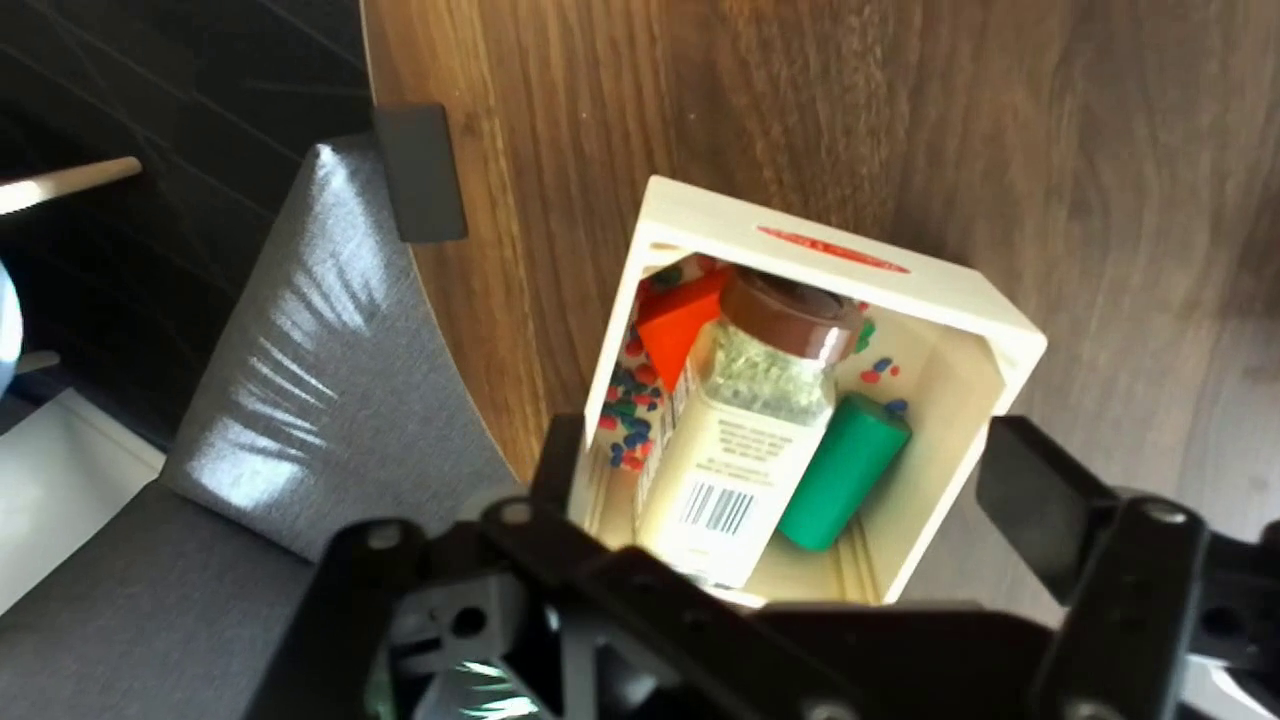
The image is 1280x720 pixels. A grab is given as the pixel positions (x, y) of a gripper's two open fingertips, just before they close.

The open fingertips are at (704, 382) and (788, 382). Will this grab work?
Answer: No

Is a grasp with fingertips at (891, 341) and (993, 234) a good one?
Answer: Yes

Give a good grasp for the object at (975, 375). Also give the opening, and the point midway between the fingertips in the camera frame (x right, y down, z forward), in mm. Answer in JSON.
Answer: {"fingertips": [[647, 377], [846, 387]], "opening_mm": 68, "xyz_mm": [35, 7, 252]}

